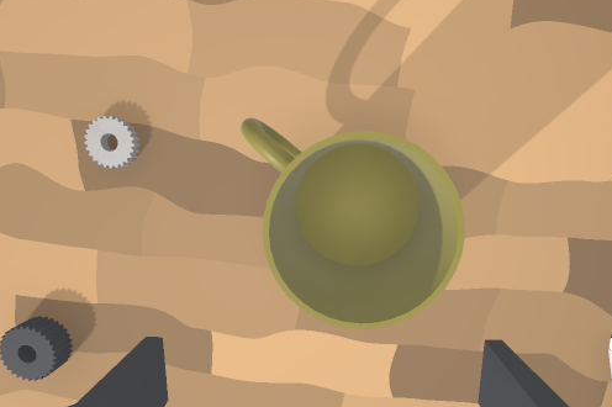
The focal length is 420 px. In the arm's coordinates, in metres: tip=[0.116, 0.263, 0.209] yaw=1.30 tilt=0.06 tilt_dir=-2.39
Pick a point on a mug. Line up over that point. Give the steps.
Mug: pixel (359, 226)
Where the gripper would land: (337, 242)
Error right in the image ≈ 0.015 m
Error up in the image ≈ 0.012 m
Image right, in the arm's axes = (cos(yaw), sin(yaw)) = (cos(1.30), sin(1.30)) = (0.267, 0.964)
Image up, in the arm's axes = (-sin(yaw), cos(yaw)) = (-0.964, 0.267)
Move = error right · image right + error up · image up = 0.015 · (0.267, 0.964) + 0.012 · (-0.964, 0.267) = (-0.008, 0.018) m
New position = tip + move = (0.116, 0.263) + (-0.008, 0.018) = (0.108, 0.281) m
Length of the move = √((-0.008)² + 0.018²) = 0.01970 m
Lined up before moving (within 0.02 m)? 0.01970 < 0.02, so yes
